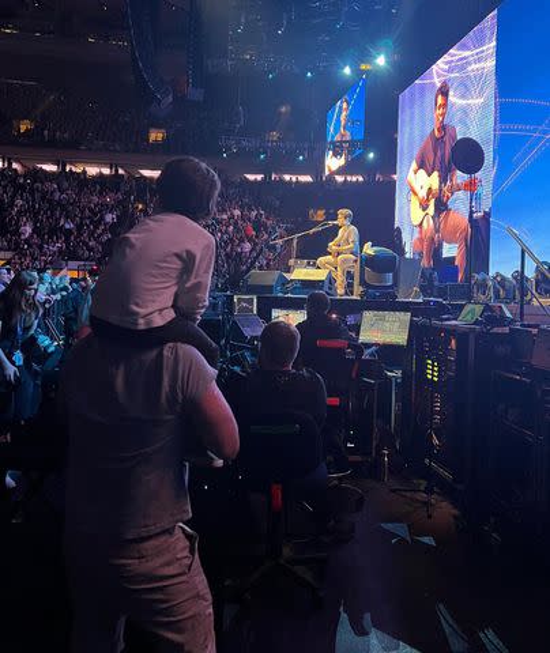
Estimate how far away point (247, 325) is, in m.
4.559
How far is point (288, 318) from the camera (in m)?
5.531
